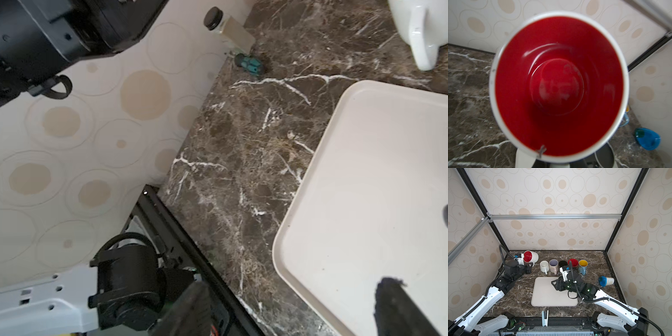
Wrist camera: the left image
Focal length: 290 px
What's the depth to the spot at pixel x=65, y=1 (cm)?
17cm.
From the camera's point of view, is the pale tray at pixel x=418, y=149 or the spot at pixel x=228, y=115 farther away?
The spot at pixel x=228, y=115.
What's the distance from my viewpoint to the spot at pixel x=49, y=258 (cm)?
72cm.
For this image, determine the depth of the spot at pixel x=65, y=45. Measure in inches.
7in.
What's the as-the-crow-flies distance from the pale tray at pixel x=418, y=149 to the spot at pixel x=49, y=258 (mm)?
725mm.
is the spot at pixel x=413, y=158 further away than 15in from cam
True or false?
False.
